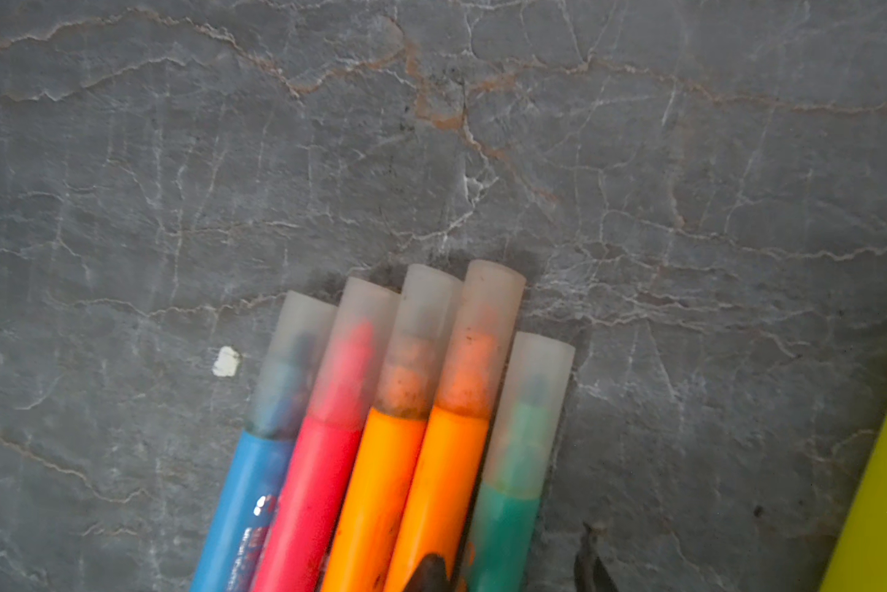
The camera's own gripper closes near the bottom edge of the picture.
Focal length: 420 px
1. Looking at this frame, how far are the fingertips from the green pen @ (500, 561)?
roughly 5 mm
